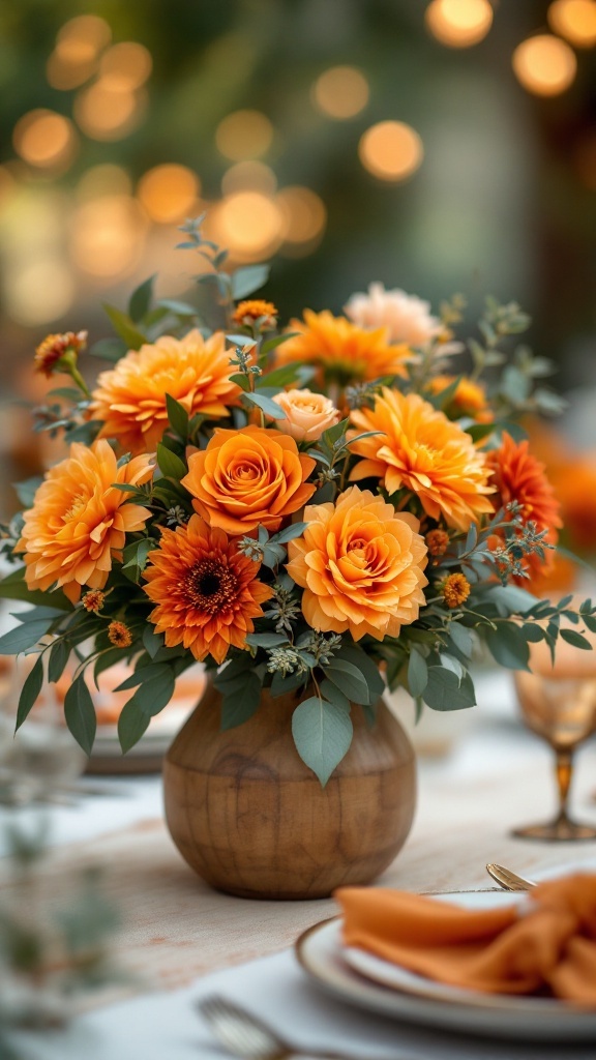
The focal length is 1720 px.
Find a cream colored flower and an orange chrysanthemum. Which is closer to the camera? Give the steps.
Cream colored flower: pixel (394, 315), depth ≈ 124.5 cm
Orange chrysanthemum: pixel (82, 519), depth ≈ 104.5 cm
Comparison: 104.5 < 124.5
Answer: orange chrysanthemum
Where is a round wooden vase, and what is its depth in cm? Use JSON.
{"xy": [287, 801], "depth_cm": 106.5}
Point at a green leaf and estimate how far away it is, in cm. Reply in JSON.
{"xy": [322, 735], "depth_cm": 103.0}
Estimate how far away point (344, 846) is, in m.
1.076
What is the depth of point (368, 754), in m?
1.094
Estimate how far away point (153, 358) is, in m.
1.114
